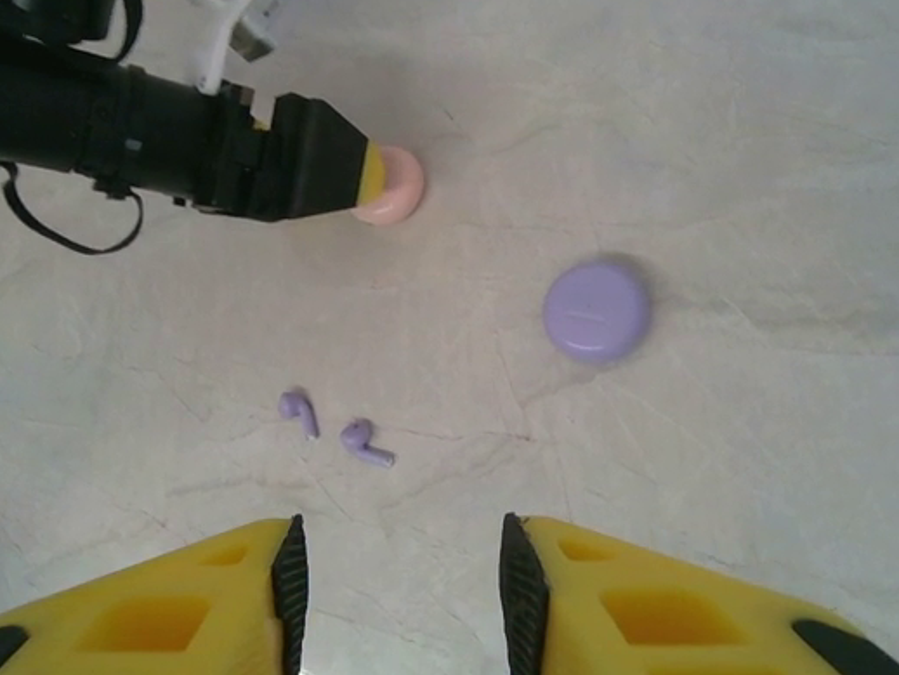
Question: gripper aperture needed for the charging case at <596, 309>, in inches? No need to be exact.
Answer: 2

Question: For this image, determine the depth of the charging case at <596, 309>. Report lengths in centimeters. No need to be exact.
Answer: 32

